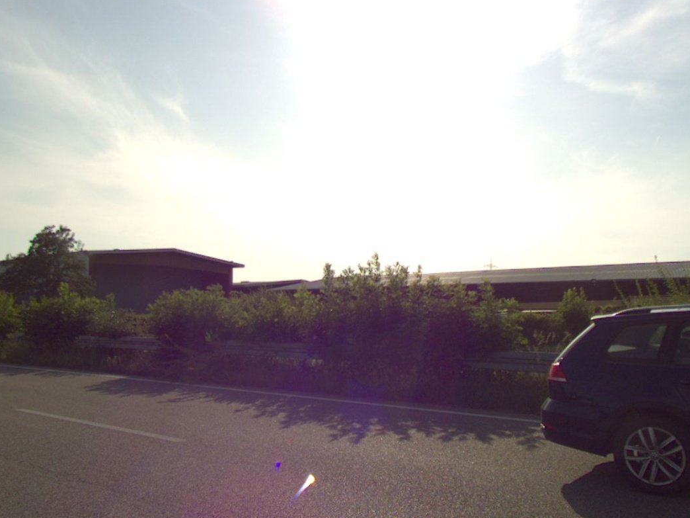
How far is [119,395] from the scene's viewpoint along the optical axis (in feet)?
37.5

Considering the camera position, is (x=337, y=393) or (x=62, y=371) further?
(x=62, y=371)

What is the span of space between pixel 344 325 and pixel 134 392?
4056 mm

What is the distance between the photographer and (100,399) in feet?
35.7

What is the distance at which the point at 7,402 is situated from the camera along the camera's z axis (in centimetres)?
1067

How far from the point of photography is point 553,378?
564 centimetres

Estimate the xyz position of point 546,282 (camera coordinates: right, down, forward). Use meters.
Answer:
(19.76, 2.27, 65.73)

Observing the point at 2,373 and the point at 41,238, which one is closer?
the point at 2,373

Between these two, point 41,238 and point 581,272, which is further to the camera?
point 581,272

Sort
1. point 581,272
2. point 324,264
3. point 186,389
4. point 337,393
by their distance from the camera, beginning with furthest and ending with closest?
point 581,272 → point 324,264 → point 186,389 → point 337,393

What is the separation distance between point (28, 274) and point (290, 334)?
55.4 m

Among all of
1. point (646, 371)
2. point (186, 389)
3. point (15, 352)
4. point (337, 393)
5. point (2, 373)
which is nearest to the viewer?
point (646, 371)

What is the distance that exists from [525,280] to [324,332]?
5990 centimetres

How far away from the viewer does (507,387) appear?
5.89 m

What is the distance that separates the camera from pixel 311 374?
11989mm

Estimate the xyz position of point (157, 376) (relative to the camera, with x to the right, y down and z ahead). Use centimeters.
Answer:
(-419, 254, 1437)

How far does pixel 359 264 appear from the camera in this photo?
39.1ft

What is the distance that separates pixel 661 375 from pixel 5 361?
1867 centimetres

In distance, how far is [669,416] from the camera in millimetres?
5060

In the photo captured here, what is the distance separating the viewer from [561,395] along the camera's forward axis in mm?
5566

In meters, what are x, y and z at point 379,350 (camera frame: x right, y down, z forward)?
(0.60, 1.56, 11.56)

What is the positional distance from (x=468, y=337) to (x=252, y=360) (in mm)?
5302

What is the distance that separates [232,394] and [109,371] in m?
5.52
